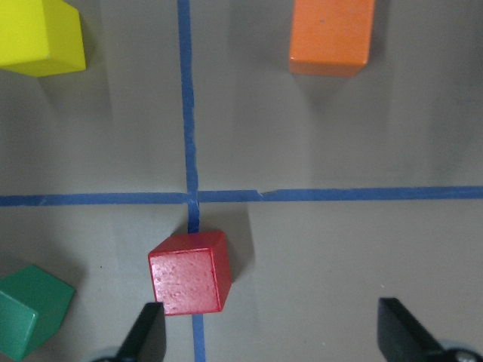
Question: If I'm facing the camera, should I look to my right or left of the yellow cube at (41, 34) to find the red block at (189, 264)?
Answer: Left.

Question: Suppose each object is pasted where the other one was. Is the red block at (189, 264) now to the right or left of the green cube at (35, 298)?
Answer: Left.

Question: Which of the green cube at (35, 298) or the yellow cube at (41, 34) has the larger y coordinate if y increases upward in the image?
Answer: The yellow cube.

